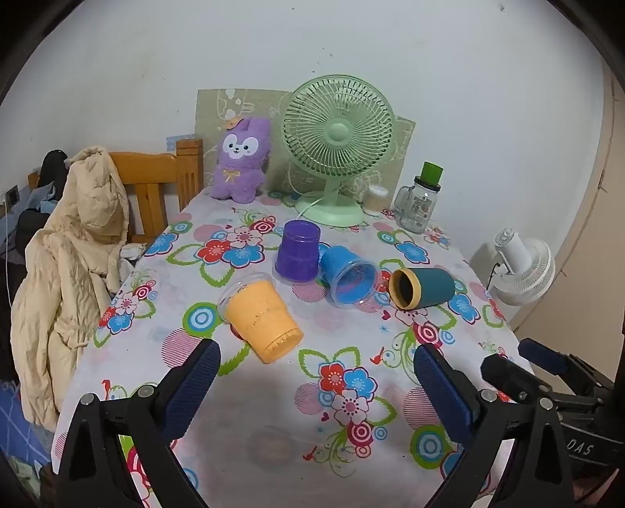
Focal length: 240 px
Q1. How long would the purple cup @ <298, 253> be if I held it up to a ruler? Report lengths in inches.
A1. 3.7 inches.

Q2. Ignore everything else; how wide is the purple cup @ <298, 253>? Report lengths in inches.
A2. 2.3 inches wide.

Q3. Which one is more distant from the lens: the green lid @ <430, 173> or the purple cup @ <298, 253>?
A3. My answer is the green lid.

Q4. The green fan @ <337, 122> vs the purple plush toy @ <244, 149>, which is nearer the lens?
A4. Closer: the green fan

